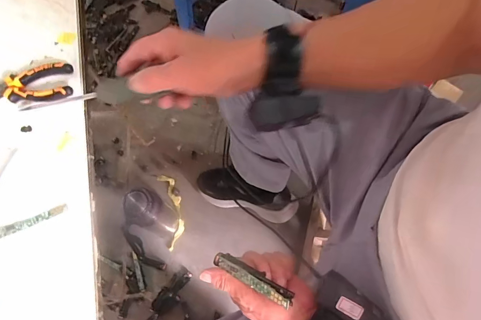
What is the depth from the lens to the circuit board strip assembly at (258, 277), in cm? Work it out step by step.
Opposite edges: (215, 255), (292, 302)
Physical size parallel to the image plane ≈ 9.6 cm
Apparent size = sqrt((292 - 215)^2 + (302 - 255)^2) = 90 px
Focal length ≈ 320 px
Distance from the camera = focal length * physical size / apparent size = 320 * 9.6 / 90 = 34.1 cm
